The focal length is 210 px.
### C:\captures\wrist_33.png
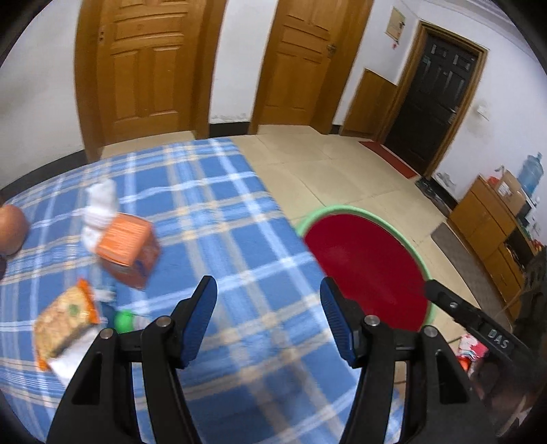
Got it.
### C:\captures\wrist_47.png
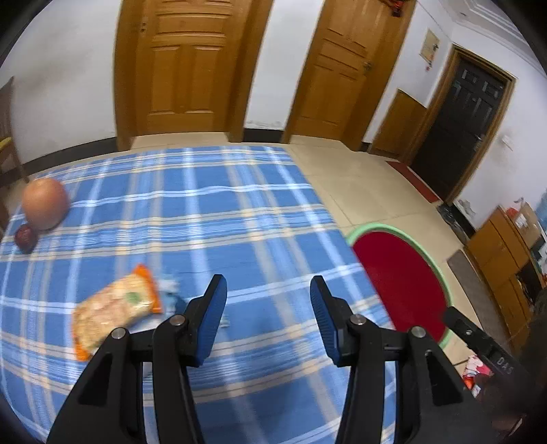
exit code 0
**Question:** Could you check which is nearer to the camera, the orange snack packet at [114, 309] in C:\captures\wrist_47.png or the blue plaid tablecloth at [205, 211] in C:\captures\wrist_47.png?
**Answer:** The orange snack packet.

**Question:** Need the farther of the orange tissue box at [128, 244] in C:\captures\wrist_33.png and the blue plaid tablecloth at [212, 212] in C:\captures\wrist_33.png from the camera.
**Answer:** The blue plaid tablecloth.

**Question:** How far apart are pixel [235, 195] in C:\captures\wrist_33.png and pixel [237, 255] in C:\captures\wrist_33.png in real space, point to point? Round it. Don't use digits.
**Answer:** Nine centimetres.

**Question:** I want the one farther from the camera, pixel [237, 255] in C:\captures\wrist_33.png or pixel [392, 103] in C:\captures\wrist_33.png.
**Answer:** Pixel [392, 103] in C:\captures\wrist_33.png.

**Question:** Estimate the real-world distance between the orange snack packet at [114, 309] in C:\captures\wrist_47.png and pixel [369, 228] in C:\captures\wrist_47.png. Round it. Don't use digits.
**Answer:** Thirty-five centimetres.

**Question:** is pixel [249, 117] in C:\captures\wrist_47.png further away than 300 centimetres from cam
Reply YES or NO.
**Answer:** NO.

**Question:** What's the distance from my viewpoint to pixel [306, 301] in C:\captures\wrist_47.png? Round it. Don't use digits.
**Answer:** Twenty centimetres.

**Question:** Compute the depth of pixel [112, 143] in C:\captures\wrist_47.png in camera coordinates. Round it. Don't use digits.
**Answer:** One hundred twelve centimetres.

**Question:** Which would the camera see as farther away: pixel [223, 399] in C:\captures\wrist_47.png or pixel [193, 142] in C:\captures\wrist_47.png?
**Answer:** Pixel [193, 142] in C:\captures\wrist_47.png.

